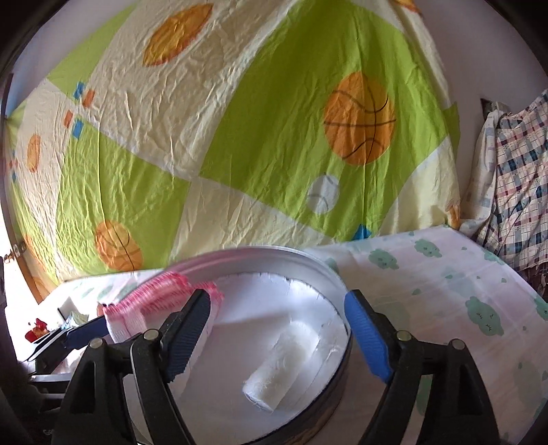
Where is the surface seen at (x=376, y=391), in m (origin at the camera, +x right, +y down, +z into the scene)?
(0.084, 0.131, 0.126)

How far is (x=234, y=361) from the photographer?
186mm

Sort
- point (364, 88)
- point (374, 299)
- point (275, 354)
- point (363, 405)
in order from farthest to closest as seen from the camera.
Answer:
1. point (364, 88)
2. point (374, 299)
3. point (275, 354)
4. point (363, 405)

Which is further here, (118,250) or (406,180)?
(118,250)

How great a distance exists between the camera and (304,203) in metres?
0.357

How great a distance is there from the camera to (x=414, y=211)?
0.349 meters

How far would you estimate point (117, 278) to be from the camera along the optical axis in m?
0.414

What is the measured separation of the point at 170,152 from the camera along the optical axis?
0.301 metres

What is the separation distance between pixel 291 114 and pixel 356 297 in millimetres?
304

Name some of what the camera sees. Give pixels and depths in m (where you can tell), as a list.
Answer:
- plaid cloth (514, 192)
- basketball-print sheet (240, 137): 0.308 m
- white gauze roll (281, 370): 0.169 m

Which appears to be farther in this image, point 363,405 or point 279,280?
point 279,280

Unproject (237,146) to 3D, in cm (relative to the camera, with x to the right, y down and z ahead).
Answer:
(-6.4, -14.4, 31.6)

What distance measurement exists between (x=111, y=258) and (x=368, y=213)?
0.574m

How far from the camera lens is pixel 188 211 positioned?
36.1 centimetres

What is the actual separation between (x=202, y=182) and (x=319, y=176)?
19.8 cm

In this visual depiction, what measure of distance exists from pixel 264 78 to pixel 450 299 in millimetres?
406

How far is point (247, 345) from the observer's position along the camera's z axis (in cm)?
20.4

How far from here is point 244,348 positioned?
0.199 metres
